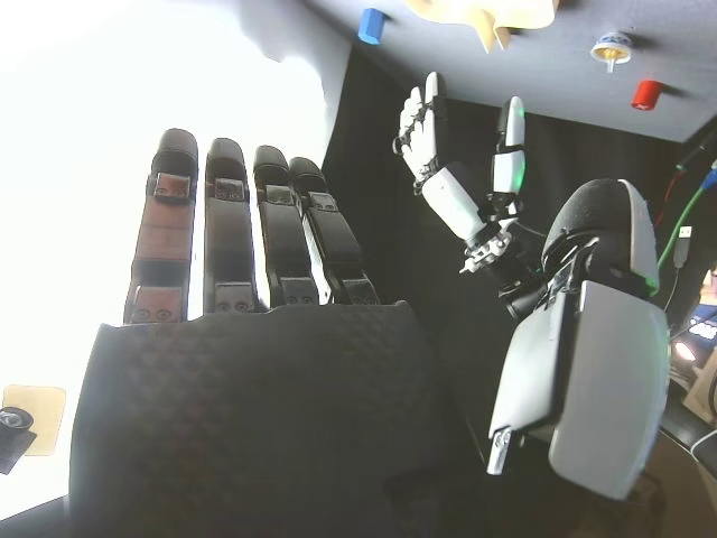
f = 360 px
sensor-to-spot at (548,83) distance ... 55.0 cm
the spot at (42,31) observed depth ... 31.9 cm
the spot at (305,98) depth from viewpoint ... 58.5 cm
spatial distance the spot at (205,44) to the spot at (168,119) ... 10.8 cm
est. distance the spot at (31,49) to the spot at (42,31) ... 2.0 cm
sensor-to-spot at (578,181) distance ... 70.8 cm
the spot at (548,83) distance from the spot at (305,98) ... 39.3 cm
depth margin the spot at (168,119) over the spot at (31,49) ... 11.9 cm
